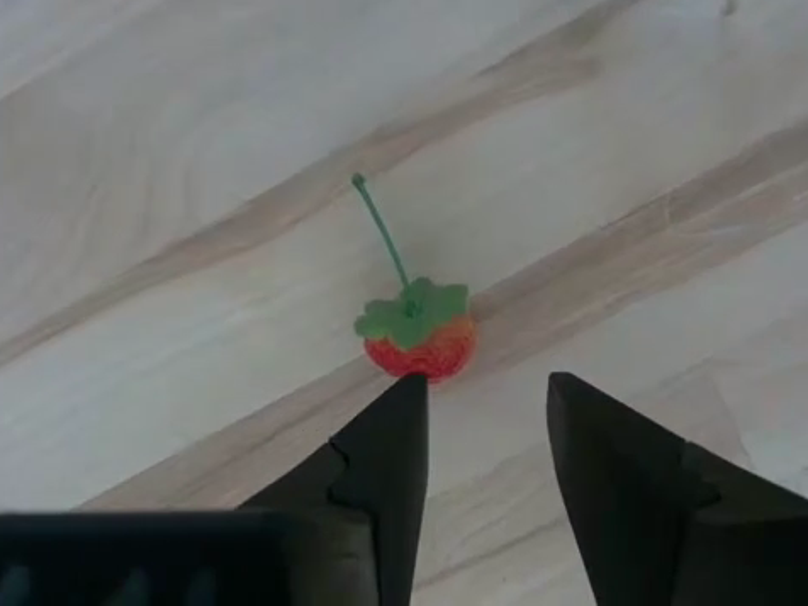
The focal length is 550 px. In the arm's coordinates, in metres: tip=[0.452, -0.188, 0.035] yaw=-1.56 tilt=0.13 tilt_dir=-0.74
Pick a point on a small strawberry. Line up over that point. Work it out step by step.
Small strawberry: at (416, 326)
Going straight down, the gripper lands at: (476, 360)
Offset right in the image ~ -0.014 m
Offset up in the image ~ 0.009 m
Image right, in the arm's axes = (cos(yaw), sin(yaw)) = (cos(-1.56), sin(-1.56)) = (0.011, -1.000)
Image up, in the arm's axes = (-sin(yaw), cos(yaw)) = (1.000, 0.011)
Move = offset right * image right + offset up * image up = -0.014 * (0.011, -1.000) + 0.009 * (1.000, 0.011) = (0.009, 0.014) m
Goal = tip + move = (0.452, -0.188) + (0.009, 0.014) = (0.461, -0.174) m
Length of the move = sqrt(0.009**2 + 0.014**2) = 0.017 m
Lined up already (within 0.02 m)? 0.017 < 0.02, so yes
